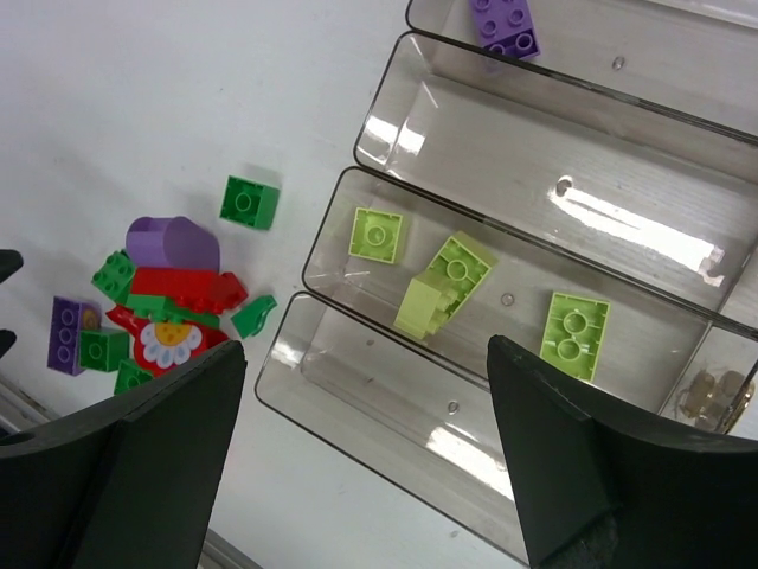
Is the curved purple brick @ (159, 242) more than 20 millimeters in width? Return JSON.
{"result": true}

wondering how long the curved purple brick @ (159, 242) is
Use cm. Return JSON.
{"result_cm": 6.5}

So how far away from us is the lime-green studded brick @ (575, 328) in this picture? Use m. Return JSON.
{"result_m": 0.272}

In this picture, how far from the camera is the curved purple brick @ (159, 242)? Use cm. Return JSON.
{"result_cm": 30.8}

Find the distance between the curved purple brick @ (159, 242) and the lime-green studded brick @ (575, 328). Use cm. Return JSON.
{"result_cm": 26.8}

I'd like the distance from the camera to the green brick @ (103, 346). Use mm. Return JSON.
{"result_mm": 381}

